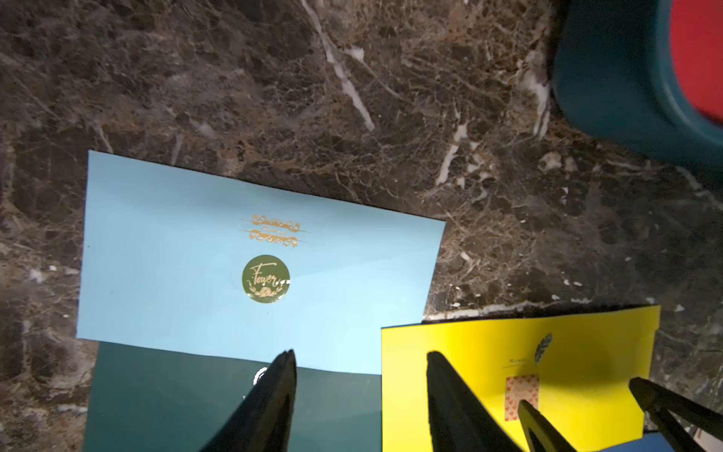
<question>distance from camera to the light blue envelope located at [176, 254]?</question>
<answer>Roughly 16.0 cm from the viewpoint.</answer>
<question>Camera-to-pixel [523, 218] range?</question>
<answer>Pixel [523, 218] sits about 17.5 cm away.</answer>
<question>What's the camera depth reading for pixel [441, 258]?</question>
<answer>That's 17.5 cm.</answer>
